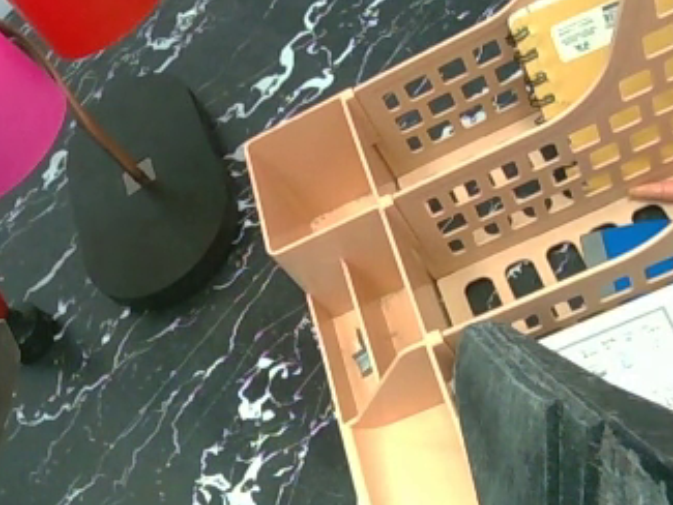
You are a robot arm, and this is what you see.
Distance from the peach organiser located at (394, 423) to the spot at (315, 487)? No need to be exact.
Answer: They're about 0.06 metres apart.
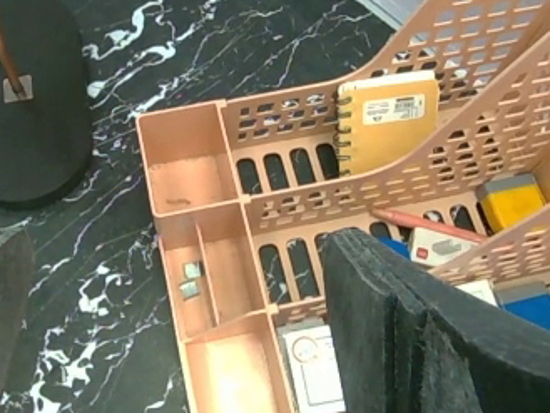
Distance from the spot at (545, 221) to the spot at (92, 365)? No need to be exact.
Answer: They're about 0.33 metres apart.
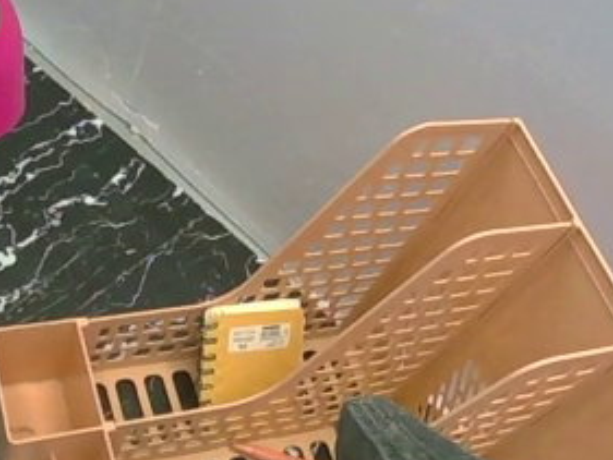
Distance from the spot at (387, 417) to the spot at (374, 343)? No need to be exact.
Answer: They're about 0.45 metres apart.
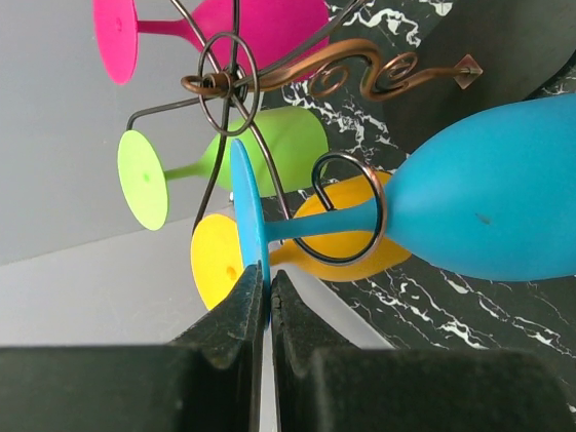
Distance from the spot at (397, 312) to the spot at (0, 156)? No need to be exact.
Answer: They're about 0.58 metres apart.
